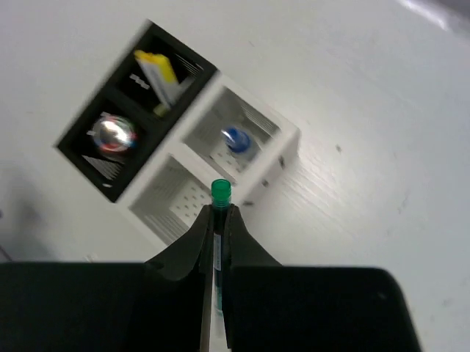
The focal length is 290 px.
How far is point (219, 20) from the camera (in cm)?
45.9
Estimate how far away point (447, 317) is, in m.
0.353
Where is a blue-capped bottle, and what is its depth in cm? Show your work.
Position in the image: (242, 144)
Edge pixels: (229, 150), (250, 135)
Apparent size = √((250 - 229)² + (150 - 135)²) = 26 px
Physical size ≈ 2.6 cm
Depth = focal length · physical size / apparent size = 290 · 2.6 / 26 = 29.0 cm
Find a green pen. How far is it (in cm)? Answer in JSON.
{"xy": [221, 188], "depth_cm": 13.3}
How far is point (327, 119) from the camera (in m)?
0.408
